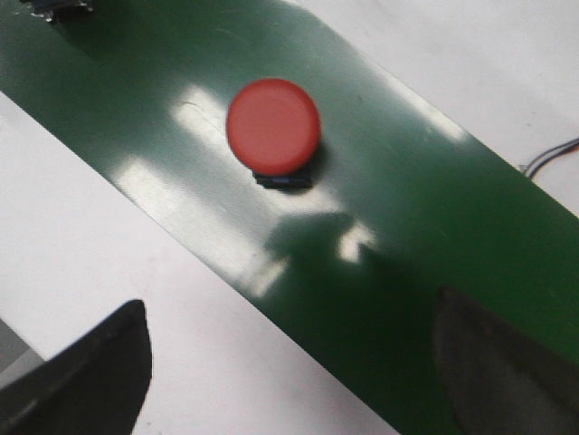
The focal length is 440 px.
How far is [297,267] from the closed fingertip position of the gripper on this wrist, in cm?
12.2

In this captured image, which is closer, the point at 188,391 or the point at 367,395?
the point at 367,395

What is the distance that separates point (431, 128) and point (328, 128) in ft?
0.180

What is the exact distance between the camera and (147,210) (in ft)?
0.801

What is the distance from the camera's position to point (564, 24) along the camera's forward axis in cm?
30.8

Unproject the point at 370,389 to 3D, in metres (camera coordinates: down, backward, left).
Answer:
(0.095, -0.234, -0.041)

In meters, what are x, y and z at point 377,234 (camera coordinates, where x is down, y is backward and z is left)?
(0.014, -0.238, -0.046)

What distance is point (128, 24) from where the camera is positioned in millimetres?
250

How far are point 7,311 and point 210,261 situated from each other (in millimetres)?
180

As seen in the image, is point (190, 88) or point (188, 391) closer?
point (190, 88)

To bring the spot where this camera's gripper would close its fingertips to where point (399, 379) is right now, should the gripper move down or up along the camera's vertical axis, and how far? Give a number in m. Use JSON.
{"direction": "down", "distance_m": 0.058}

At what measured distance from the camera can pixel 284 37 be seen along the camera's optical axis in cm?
24.6

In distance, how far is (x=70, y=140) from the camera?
247mm

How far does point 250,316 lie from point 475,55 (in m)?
0.239

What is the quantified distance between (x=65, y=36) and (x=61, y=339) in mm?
202

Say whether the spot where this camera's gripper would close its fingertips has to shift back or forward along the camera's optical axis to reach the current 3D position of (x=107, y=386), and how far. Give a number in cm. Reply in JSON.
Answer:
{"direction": "back", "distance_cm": 2.6}

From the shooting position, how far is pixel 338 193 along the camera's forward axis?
24.0 centimetres

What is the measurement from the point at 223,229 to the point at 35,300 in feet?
0.561

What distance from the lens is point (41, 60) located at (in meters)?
0.251

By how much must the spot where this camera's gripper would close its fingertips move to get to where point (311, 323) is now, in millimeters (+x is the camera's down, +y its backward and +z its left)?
(30, -120, -9)

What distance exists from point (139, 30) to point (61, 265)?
0.568 feet

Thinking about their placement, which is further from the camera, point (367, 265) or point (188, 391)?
point (188, 391)

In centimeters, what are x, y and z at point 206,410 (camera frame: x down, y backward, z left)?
(14.0, -30.9, 6.0)

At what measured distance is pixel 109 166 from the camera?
0.806ft

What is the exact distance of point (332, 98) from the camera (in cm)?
24.2
